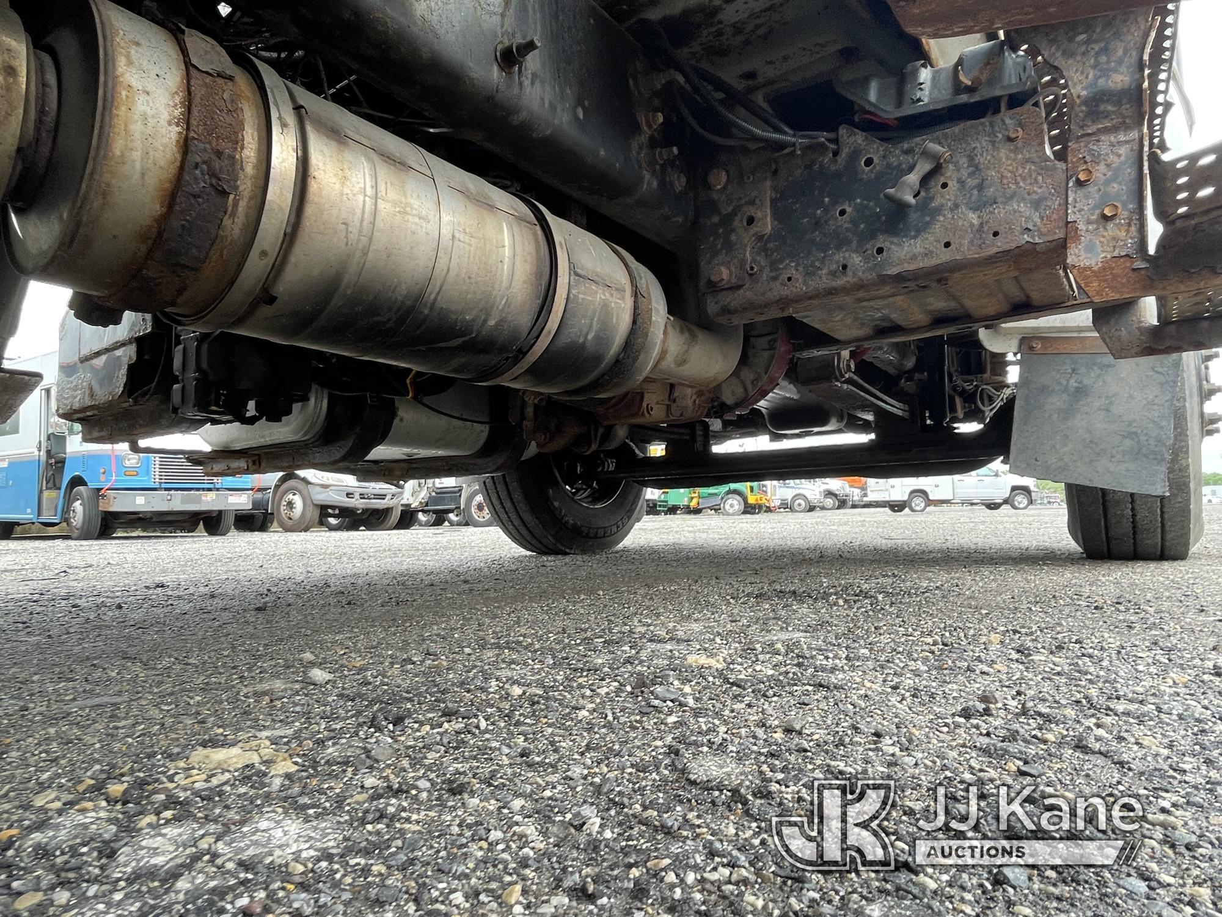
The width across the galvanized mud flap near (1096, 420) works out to 0.3 m.
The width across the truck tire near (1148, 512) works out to 0.3 m.
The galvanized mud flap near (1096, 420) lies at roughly 1.4 m from the camera.
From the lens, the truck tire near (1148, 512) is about 1.6 m away.
